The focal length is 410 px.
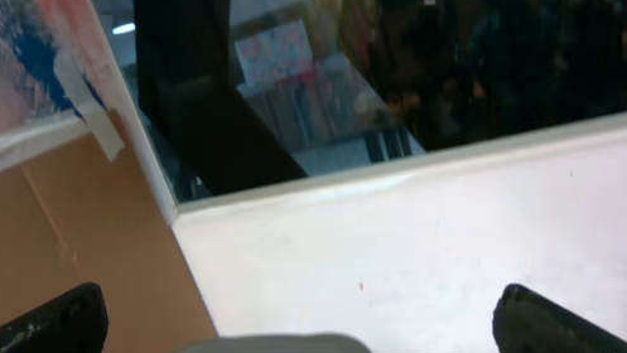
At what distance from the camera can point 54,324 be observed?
0.077 m

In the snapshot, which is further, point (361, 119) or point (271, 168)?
point (271, 168)

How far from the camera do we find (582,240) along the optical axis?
24.98 inches

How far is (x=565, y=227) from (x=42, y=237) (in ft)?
2.506

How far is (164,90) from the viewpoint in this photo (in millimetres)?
763

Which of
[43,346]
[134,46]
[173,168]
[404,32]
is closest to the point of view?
[43,346]

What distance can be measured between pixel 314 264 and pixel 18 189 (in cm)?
48.6

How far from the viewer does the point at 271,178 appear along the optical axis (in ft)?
2.526

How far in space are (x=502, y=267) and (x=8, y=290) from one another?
2.349ft

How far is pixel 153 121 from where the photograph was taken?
795 millimetres

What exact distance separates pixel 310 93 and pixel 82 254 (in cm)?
44.2

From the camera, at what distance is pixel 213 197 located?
813 millimetres

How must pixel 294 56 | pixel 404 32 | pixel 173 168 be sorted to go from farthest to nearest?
pixel 173 168
pixel 294 56
pixel 404 32

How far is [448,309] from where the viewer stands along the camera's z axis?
0.735m

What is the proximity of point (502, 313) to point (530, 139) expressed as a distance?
0.604 m

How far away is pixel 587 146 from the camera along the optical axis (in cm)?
58.4

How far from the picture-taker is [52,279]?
1.842ft

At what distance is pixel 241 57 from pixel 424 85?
1.021 feet

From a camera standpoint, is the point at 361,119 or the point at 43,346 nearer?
the point at 43,346

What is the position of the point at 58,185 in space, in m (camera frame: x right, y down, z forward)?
(-0.381, 0.014, 0.595)

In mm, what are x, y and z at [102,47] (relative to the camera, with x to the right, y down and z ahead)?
(-390, -239, 730)

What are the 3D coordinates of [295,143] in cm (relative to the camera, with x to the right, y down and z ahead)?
(-3.2, -6.0, 73.3)

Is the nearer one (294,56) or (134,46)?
(294,56)
